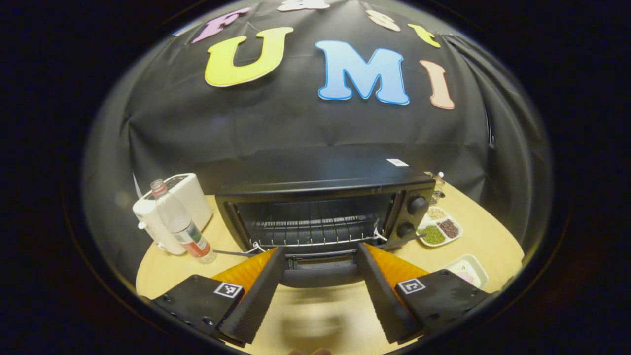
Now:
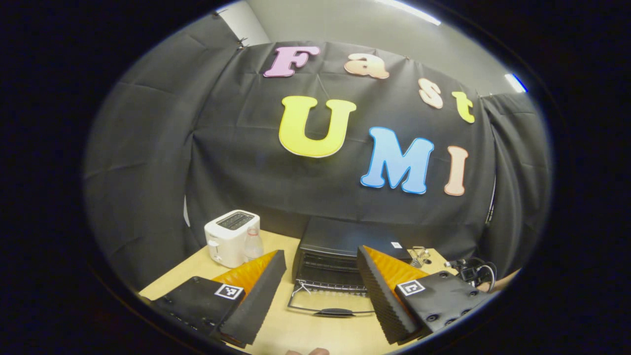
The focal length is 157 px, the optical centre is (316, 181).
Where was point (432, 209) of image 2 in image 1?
[423, 124]
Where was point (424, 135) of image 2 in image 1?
[387, 47]
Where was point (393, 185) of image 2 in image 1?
[365, 95]
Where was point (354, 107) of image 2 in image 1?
[290, 30]
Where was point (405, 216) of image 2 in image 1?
[394, 137]
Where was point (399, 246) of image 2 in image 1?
[403, 164]
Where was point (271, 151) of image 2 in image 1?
[198, 96]
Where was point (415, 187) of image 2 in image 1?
[394, 97]
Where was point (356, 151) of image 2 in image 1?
[304, 66]
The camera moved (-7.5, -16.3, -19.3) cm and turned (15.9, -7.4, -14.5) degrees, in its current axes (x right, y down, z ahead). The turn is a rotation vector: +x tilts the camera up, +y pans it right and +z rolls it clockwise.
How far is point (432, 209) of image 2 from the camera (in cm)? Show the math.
Same point in image 1: (423, 124)
Lens distortion: too large to triangulate
Depth ≈ 67.1 cm
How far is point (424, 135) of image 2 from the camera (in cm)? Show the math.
Same point in image 1: (387, 47)
Lens distortion: too large to triangulate
Depth ≈ 67.0 cm
